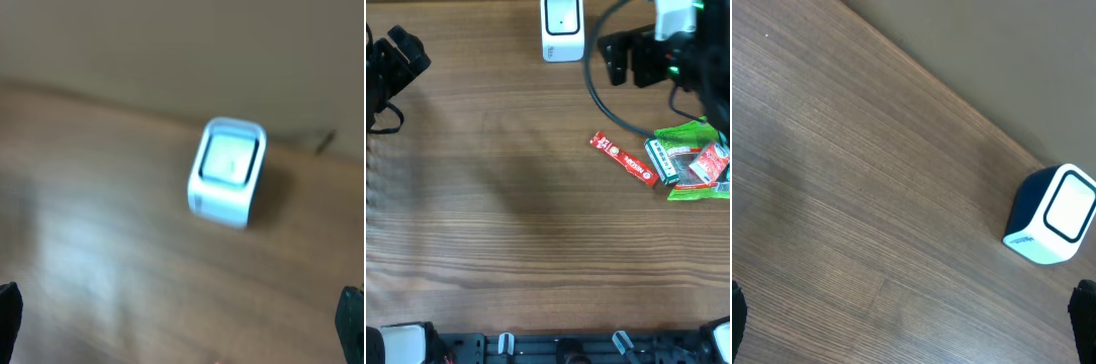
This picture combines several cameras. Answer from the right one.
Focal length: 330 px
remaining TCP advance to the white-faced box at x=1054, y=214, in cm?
29.3
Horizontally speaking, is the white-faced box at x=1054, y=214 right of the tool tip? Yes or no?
Yes
